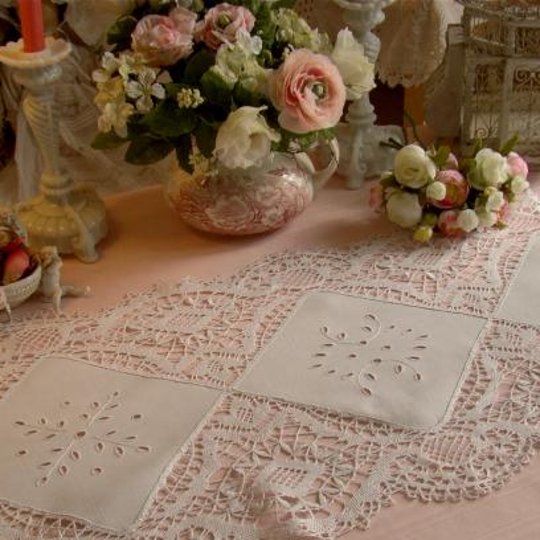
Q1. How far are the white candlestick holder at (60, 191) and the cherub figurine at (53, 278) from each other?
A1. 0.11 m

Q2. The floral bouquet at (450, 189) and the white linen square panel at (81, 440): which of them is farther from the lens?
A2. The floral bouquet

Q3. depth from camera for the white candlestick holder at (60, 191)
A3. 1.50 m

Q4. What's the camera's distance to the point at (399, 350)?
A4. 1.36 m

